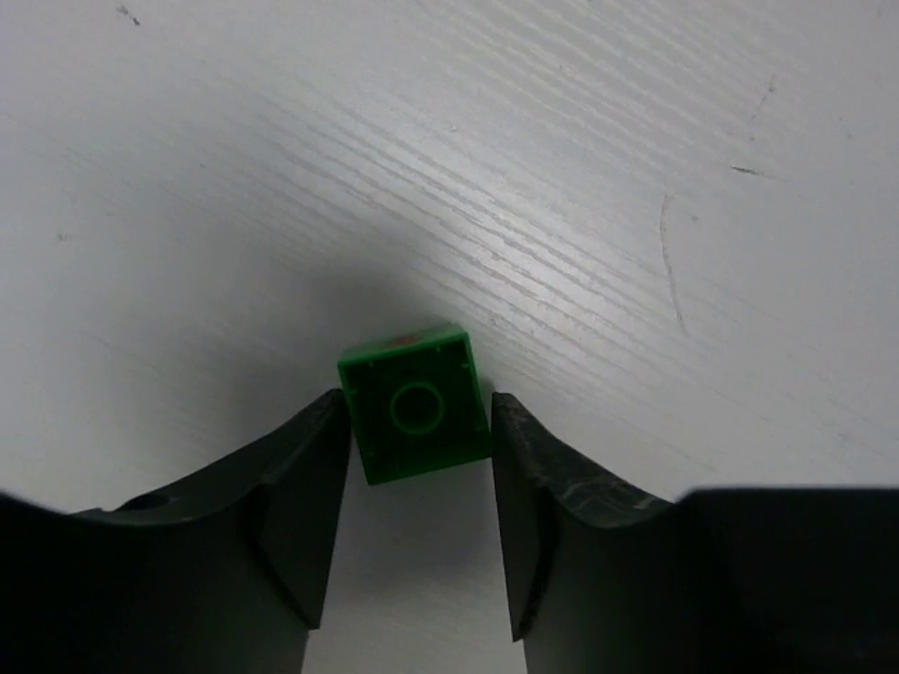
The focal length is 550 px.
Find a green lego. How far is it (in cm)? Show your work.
Location: (410, 386)
Opposite edges: (353, 418), (479, 389)
Size in pixels = √((479 − 353)² + (418 − 389)²) = 129 px
True size ≈ 3.2 cm
Distance = focal length × true size ÷ size in pixels = 550 × 3.2 ÷ 129 = 13.6 cm
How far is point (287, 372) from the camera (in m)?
0.150
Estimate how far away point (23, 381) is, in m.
0.145
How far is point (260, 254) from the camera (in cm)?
14.5
